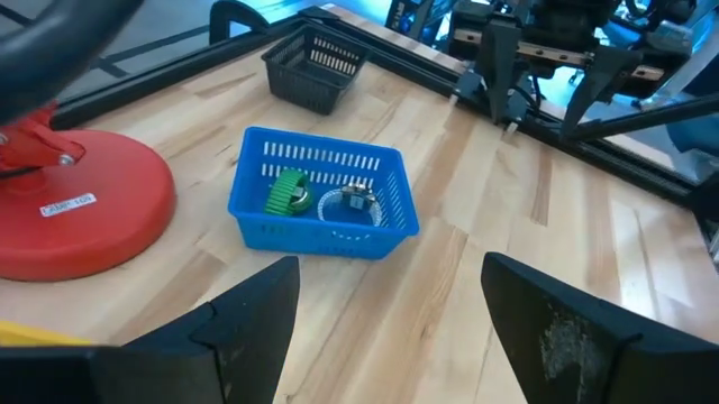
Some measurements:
1. Is pixel <472, 113> more than 10 inches from where the picture was taken?
Yes
2. At what distance from the camera does pixel <56, 201> appear? In inches, please.
11 inches
3. Based on this photo, what's the distance between pixel <292, 62> and pixel <499, 46>? In inches, please.
13 inches
4. Pick the nearer of pixel <305, 269> and pixel <292, 62>.
Pixel <305, 269>
5. Need the camera-distance difference: pixel <124, 56> minus pixel <145, 277>. In inches, please.
65 inches
6. Need depth of pixel <499, 46> from the camera. In inches, please.
12 inches
7. Can you measure pixel <145, 277> to pixel <124, 56>? In inches, please.
85 inches
